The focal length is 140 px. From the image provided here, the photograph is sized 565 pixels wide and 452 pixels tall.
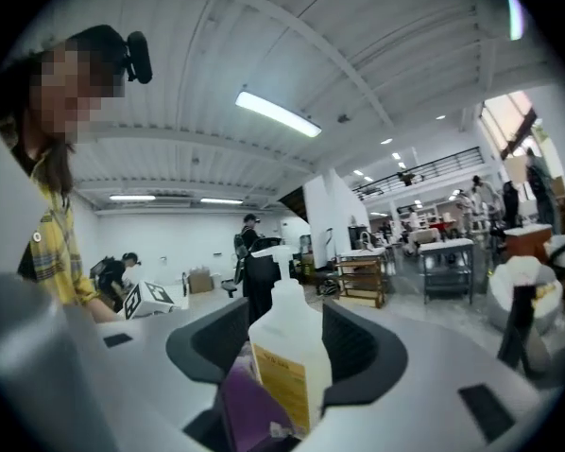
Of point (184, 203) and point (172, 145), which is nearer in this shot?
point (172, 145)

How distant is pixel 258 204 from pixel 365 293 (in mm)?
4782

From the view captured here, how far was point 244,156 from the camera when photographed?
276.9 cm

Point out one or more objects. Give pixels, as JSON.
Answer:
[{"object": "dispenser", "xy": [288, 352]}]

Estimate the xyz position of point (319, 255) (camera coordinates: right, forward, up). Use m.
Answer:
(0.978, 3.612, -0.777)

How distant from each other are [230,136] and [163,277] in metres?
4.770

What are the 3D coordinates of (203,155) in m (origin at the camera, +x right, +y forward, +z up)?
(-1.553, 2.457, 1.404)

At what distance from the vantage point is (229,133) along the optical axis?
6.806 feet

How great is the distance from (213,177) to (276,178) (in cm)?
172.1

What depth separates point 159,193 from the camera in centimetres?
342.1

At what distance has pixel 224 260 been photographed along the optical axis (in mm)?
5098

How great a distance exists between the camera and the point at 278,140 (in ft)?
8.044

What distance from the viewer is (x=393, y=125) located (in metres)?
1.821

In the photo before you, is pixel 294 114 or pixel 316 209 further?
pixel 316 209

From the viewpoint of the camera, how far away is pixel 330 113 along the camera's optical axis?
6.136 feet

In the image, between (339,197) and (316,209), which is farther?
(316,209)

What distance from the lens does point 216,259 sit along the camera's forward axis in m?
4.941

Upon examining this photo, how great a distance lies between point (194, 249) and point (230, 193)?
2417mm
